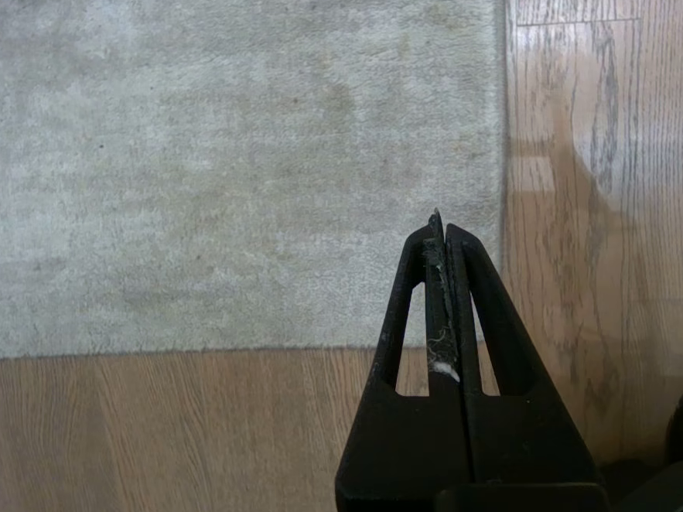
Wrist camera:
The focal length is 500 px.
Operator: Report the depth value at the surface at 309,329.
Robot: 57.9 centimetres.
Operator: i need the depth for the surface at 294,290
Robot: 57.5 centimetres.
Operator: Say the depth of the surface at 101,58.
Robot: 56.2 centimetres.
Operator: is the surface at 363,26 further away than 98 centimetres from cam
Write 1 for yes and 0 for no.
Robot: 0
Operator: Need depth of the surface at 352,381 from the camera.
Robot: 59.3 centimetres.
